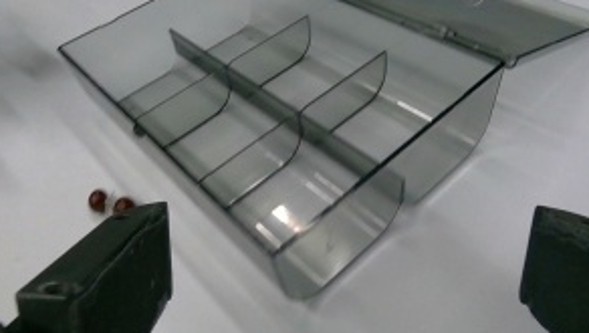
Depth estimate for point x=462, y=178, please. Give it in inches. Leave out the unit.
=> 7.7
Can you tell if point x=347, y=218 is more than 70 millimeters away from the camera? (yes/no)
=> yes
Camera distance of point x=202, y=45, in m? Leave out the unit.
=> 0.289
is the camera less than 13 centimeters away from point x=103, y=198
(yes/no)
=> no
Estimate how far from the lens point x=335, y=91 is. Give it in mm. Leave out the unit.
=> 219
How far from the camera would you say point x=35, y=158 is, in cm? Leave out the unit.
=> 24.9
